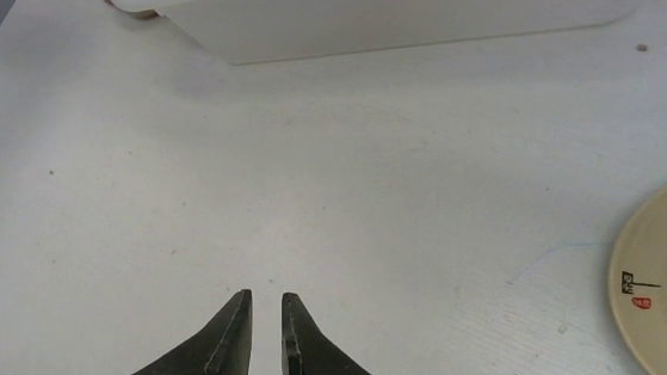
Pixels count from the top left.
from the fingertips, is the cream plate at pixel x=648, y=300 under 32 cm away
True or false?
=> True.
